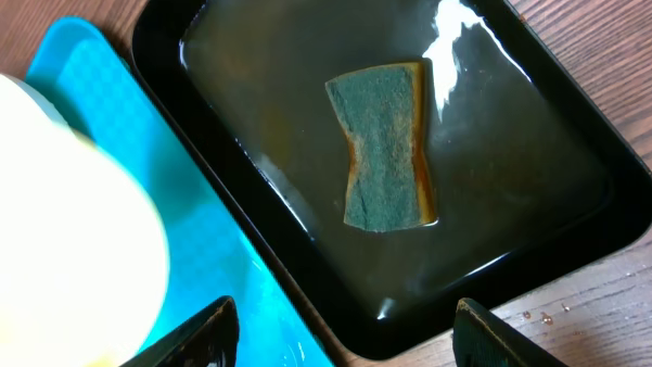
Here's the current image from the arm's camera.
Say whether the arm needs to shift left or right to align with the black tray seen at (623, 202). right
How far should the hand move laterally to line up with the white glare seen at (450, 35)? For the white glare seen at (450, 35): 2.3 inches right.
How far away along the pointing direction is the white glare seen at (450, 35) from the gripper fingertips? The white glare seen at (450, 35) is 5.5 inches ahead.
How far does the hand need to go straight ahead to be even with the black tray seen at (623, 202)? The black tray seen at (623, 202) is 3.3 inches ahead.
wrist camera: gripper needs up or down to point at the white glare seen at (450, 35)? Nudge it up.
